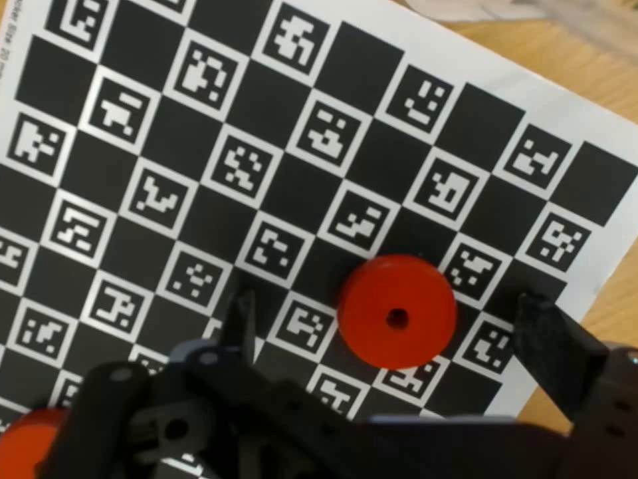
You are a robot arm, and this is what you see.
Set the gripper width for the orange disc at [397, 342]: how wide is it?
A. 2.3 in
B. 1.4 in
B
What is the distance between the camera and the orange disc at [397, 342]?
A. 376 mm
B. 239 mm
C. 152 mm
C
